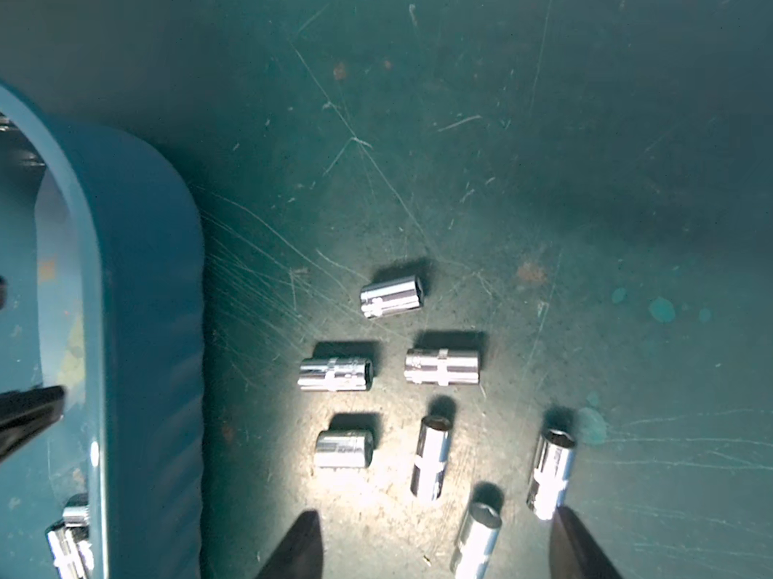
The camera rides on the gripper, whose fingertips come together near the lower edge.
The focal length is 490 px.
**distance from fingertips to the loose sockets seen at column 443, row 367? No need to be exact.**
about 8 cm

